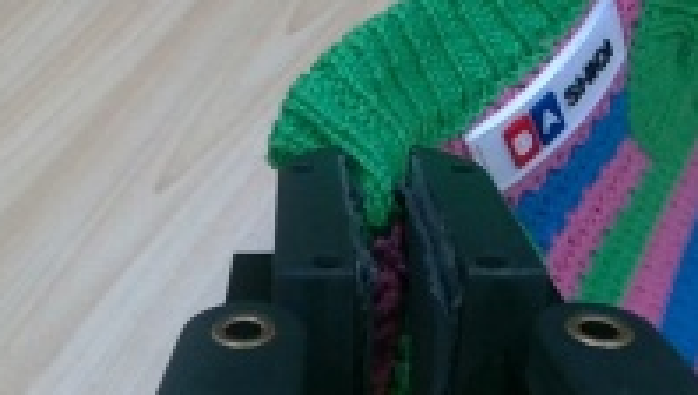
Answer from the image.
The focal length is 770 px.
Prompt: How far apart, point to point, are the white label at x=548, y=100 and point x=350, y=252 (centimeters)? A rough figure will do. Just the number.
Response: 6

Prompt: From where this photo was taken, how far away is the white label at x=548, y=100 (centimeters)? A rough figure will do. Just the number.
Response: 13

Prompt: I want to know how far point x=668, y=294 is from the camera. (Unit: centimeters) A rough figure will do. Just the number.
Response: 18

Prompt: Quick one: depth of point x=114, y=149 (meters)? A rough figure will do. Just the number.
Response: 0.25

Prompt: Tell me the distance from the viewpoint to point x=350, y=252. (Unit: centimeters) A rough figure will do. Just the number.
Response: 8

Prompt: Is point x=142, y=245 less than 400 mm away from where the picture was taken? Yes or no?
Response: Yes.

